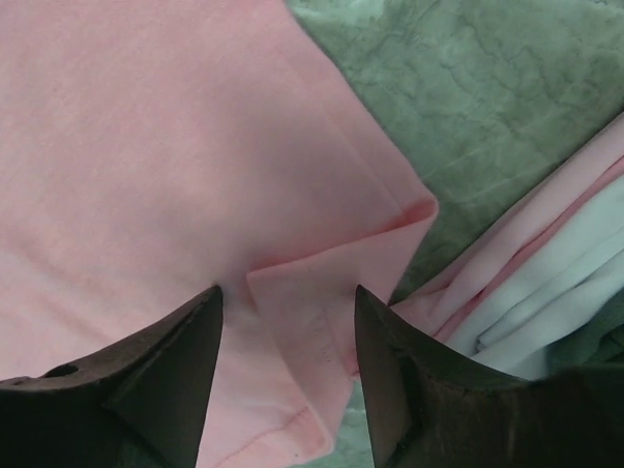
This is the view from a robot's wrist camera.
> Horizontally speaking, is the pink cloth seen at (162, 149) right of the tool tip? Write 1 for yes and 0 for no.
0
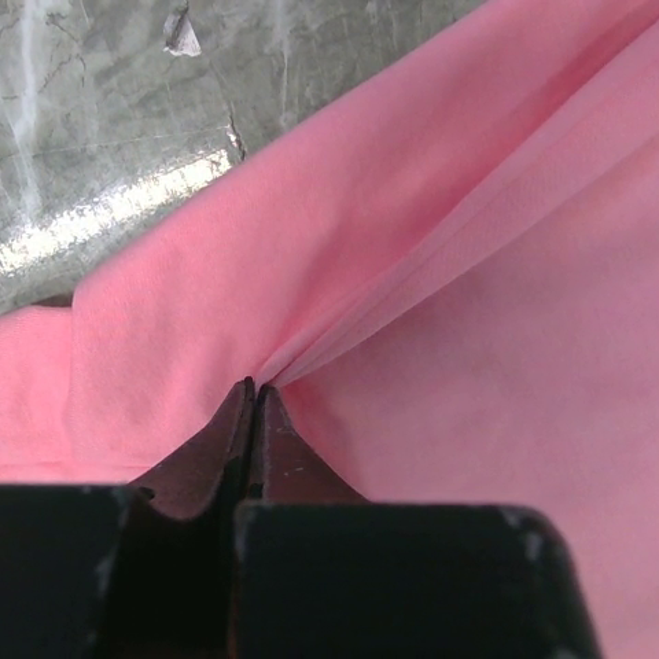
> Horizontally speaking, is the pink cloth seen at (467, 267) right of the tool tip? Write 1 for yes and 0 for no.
1
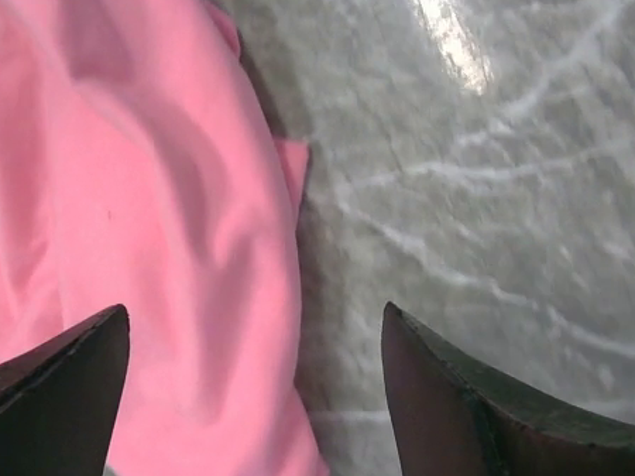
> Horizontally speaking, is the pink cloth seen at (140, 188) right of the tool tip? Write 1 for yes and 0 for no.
0
